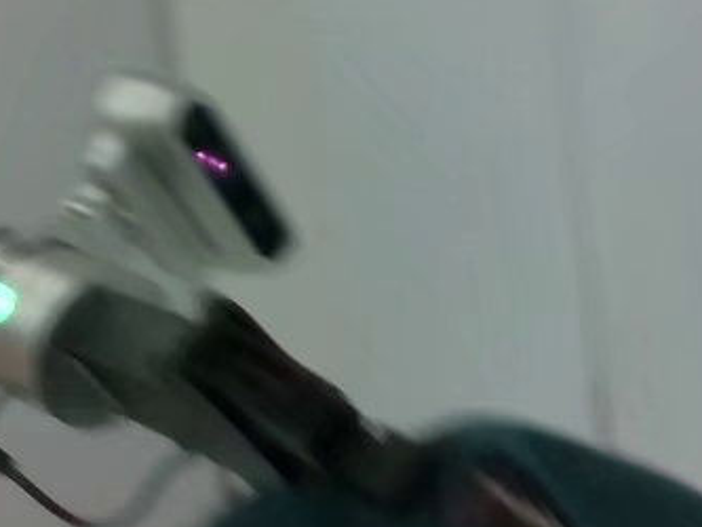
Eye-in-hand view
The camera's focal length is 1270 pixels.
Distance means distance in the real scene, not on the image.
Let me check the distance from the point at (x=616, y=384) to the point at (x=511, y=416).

11.1 centimeters.

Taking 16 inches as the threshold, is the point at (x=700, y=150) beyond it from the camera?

Yes.

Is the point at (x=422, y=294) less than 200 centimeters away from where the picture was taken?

Yes.

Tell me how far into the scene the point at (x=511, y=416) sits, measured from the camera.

81.1 centimeters.

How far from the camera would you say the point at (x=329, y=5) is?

91.3 centimeters.

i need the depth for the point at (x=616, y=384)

71.5 centimeters.

